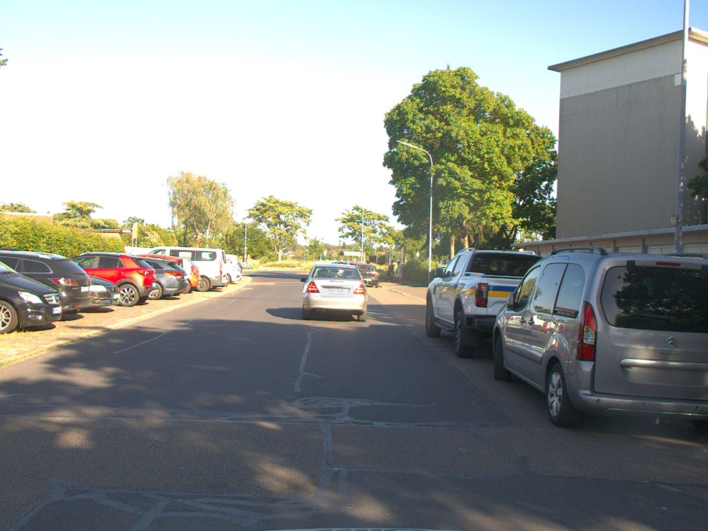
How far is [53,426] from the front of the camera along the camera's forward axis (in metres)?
6.67

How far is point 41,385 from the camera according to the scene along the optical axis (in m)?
8.61

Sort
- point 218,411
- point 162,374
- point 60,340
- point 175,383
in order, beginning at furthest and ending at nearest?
point 60,340
point 162,374
point 175,383
point 218,411

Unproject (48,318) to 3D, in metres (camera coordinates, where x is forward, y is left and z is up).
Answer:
(14.27, 6.11, -1.02)

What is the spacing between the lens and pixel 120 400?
787cm

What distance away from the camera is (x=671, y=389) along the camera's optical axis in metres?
6.95

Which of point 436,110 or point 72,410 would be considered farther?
point 436,110

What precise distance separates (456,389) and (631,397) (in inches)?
132

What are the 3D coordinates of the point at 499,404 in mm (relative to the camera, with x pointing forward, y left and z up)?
(8516, -1697, -1554)

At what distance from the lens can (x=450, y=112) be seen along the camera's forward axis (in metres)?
47.5

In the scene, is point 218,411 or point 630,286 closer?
point 630,286

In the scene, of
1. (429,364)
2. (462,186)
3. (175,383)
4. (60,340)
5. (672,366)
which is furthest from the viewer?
(462,186)

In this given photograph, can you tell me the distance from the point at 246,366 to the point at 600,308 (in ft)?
17.9

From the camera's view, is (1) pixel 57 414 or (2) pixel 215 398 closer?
(1) pixel 57 414

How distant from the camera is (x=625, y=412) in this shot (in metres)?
6.92

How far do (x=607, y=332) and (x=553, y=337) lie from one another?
0.89 metres

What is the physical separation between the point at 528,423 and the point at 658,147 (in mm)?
47302

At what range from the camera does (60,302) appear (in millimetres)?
14554

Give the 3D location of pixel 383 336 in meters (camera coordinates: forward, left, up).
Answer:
(15.47, -0.63, -1.45)

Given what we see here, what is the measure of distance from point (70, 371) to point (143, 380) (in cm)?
151

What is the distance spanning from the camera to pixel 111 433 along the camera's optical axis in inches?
254

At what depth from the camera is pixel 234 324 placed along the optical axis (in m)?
17.1

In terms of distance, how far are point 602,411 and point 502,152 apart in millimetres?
43950
